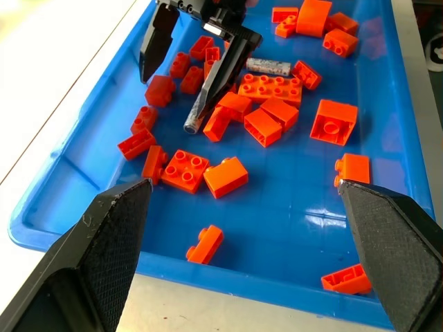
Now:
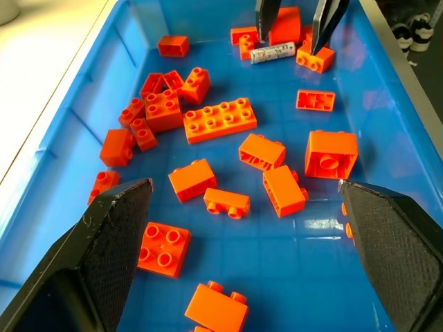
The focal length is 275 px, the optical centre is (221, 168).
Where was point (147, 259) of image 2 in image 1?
[173, 175]
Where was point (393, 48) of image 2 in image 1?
[416, 46]
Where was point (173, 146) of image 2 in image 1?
hidden
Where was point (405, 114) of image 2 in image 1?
[399, 93]
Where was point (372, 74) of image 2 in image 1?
[383, 60]
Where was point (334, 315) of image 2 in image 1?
[310, 239]
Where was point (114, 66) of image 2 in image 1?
hidden
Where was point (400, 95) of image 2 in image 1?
[400, 78]
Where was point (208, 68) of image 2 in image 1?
hidden
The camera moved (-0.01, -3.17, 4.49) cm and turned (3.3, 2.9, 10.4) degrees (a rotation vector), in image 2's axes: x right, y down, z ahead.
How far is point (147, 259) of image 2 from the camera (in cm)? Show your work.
Same point in image 1: (173, 175)
Lens distortion: small
Corrected for the turn = (173, 175) rotated by (-3.3, -2.9, -10.4) degrees = (162, 201)
Shift in y = 201 - 259 = -58 px
Pixels from centre = 201 - 168 = 33 px
Depth = (focal length · move down - pixels from centre · move ahead) / shift = (275 · (-3.17) - 33 · 4.49) / (-58) = (-871.75 - 148.17) / (-58) = -1019.92 / (-58) = 17.6 cm
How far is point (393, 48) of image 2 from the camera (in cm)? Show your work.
Same point in image 1: (416, 46)
Lens distortion: small
Corrected for the turn = (416, 46) rotated by (-3.3, -2.9, -10.4) degrees = (369, 38)
Shift in x = 369 - 393 = -24 px
Pixels from centre = 369 - 221 = 148 px
Depth = (focal length · move right - pixels from centre · move ahead) / shift = (275 · (-0.01) - 148 · 4.49) / (-24) = (-2.75 - 664.52) / (-24) = -667.27 / (-24) = 27.8 cm
